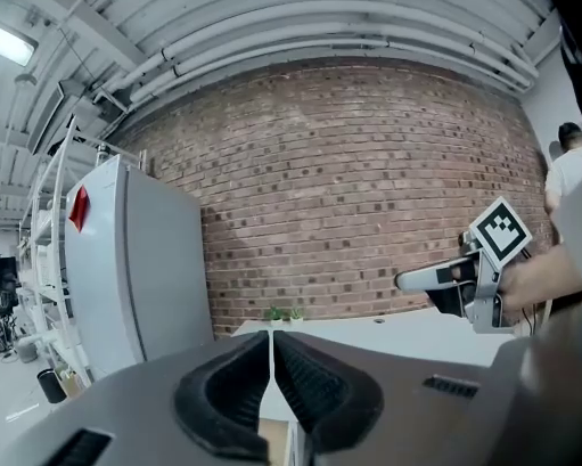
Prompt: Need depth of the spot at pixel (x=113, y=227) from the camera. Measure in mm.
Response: 359

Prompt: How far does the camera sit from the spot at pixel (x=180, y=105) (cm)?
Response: 106.9

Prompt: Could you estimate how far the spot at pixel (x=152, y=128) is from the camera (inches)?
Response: 42.6

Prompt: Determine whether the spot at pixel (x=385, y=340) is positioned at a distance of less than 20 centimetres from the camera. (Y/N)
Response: N

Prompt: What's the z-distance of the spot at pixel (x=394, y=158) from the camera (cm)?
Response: 90.3

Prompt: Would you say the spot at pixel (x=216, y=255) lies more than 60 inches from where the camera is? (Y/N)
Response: N

